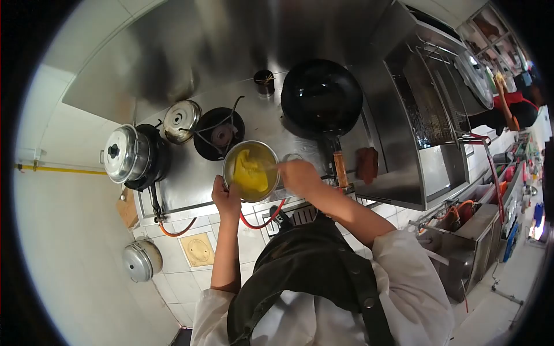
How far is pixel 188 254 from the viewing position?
1.41m

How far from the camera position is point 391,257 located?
251 mm

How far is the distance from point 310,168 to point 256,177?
7.32 inches

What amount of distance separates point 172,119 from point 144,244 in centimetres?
154.4

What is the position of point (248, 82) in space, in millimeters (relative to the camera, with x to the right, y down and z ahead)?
(-211, -545, 854)

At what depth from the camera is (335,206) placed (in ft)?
1.12

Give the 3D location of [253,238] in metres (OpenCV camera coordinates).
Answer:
(-0.269, 0.459, 1.358)

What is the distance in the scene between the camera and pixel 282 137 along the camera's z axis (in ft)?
2.44

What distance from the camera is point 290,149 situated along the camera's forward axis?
2.388 ft

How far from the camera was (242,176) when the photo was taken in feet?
1.58

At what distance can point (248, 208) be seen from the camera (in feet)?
4.60

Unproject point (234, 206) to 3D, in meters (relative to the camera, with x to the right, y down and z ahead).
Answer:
(-0.118, 0.057, 0.390)

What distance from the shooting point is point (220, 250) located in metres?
0.37

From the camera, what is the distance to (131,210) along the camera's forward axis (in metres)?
1.19

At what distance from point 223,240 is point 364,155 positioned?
24.92 inches

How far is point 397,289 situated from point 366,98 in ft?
2.79

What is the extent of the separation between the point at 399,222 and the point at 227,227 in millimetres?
1668

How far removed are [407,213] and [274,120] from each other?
1638 mm
